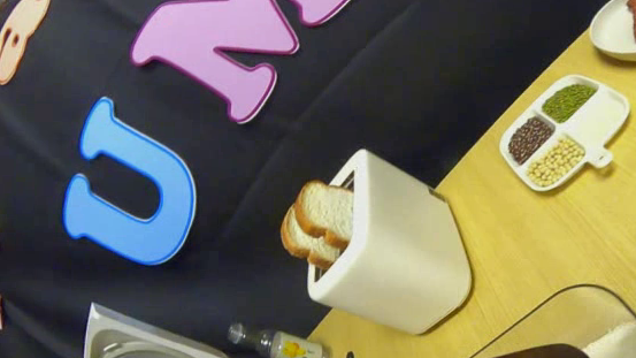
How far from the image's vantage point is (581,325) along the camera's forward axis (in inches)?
8.75

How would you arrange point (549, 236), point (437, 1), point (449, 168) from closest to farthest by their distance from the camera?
point (549, 236) → point (437, 1) → point (449, 168)

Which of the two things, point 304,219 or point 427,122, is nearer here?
point 304,219

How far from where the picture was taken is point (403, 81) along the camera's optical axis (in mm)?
601

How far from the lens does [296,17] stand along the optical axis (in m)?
0.570

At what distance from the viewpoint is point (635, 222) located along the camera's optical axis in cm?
22.2

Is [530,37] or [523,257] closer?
[523,257]

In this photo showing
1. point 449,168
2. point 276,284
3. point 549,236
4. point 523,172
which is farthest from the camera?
point 276,284

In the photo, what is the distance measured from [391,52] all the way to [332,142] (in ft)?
0.655

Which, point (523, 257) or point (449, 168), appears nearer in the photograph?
point (523, 257)

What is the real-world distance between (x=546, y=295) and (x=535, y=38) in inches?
21.28

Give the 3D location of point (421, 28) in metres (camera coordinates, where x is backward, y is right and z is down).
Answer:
(-0.564, 0.149, -0.292)

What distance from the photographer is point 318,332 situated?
73.9 cm

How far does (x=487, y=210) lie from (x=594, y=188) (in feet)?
0.514

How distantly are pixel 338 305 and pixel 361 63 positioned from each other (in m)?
0.426

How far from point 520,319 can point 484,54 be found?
1.671 ft

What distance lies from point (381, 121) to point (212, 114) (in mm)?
306

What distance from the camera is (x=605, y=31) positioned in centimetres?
35.9

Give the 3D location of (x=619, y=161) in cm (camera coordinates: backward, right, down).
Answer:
(-26.8, 28.5, -2.7)

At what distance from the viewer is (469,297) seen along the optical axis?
0.376 m

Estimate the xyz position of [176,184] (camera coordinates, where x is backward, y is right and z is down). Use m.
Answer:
(-0.683, -0.284, 0.005)

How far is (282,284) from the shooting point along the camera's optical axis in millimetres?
769

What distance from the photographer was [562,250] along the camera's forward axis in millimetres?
285
